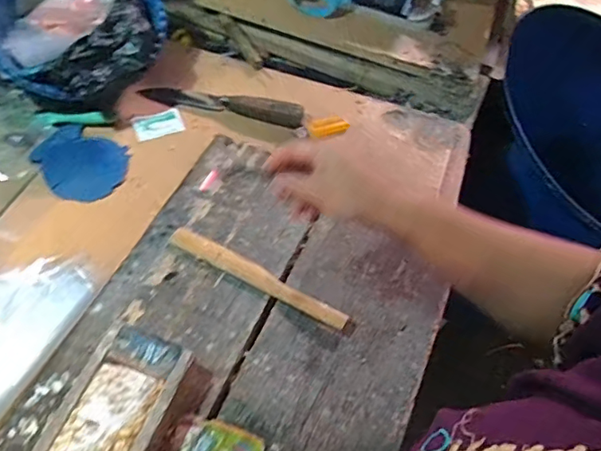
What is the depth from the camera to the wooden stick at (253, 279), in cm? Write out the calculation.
Opposite edges: (173, 233), (353, 327)
Physical size across the view ≈ 22.5 cm
Apparent size = √((353 - 173)² + (327 - 233)²) = 203 px
Focal length ≈ 530 px
Distance = focal length · physical size / apparent size = 530 · 22.5 / 203 = 58.7 cm
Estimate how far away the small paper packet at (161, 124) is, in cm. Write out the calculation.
Opposite edges: (134, 131), (182, 119)
Physical size across the view ≈ 7.2 cm
Apparent size = √((182 - 134)² + (131 - 119)²) = 49 px
Distance = focal length · physical size / apparent size = 530 · 7.2 / 49 = 77.9 cm
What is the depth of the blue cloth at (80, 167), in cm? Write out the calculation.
Opposite edges: (37, 145), (121, 184)
Physical size across the view ≈ 12.5 cm
Apparent size = √((121 - 37)² + (184 - 145)²) = 93 px
Distance = focal length · physical size / apparent size = 530 · 12.5 / 93 = 71.2 cm
